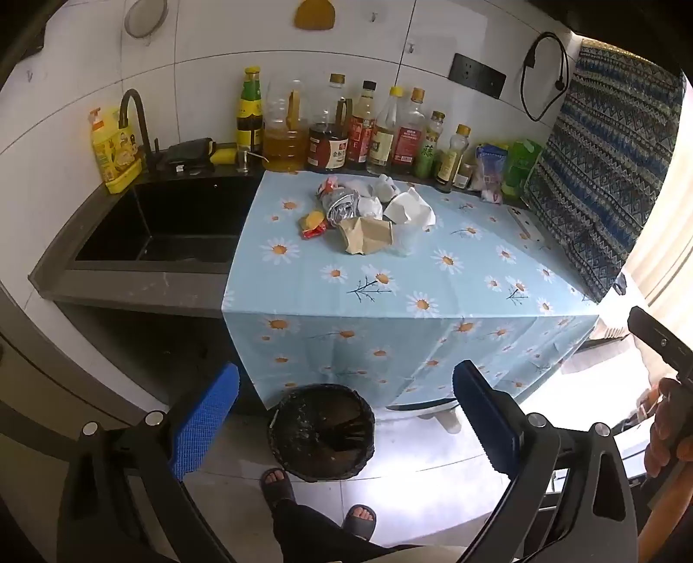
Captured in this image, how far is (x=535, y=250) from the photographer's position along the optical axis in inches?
23.32

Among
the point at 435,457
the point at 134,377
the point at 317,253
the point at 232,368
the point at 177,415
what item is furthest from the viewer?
the point at 435,457

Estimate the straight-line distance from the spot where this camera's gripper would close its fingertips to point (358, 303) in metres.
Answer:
0.261

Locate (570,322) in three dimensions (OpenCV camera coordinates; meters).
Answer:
(0.549, 0.082, 0.486)

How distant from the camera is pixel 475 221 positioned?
610 millimetres

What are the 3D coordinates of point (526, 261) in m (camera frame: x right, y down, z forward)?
(0.437, -0.068, 0.546)

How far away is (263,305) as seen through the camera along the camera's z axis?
362 millimetres

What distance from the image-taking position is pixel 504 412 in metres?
0.071

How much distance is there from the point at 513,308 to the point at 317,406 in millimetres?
546

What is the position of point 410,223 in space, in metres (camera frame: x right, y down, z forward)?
(0.121, -0.129, 0.500)

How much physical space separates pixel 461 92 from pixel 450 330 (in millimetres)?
645

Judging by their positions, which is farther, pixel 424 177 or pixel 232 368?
pixel 424 177

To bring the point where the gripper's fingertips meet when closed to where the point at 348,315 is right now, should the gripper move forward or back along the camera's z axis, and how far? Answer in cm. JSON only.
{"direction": "forward", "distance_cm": 24.7}

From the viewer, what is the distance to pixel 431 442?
1058 millimetres

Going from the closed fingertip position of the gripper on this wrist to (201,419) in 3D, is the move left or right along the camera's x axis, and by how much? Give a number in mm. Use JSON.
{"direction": "left", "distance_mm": 51}

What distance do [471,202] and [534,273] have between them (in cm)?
27.8

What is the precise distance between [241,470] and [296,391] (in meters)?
0.624

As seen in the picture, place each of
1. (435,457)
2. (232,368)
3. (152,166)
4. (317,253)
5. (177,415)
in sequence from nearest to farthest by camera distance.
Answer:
(177,415) → (232,368) → (317,253) → (152,166) → (435,457)

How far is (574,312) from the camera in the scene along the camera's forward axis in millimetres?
464

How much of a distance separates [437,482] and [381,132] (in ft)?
4.439

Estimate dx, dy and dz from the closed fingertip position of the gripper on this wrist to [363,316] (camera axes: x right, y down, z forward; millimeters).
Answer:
(22, 4, 250)

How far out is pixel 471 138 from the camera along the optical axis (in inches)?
25.95

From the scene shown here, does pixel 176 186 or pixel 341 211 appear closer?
pixel 341 211

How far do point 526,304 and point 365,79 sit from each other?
65.4cm

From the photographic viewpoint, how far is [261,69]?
1.570 feet

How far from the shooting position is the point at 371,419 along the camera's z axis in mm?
600
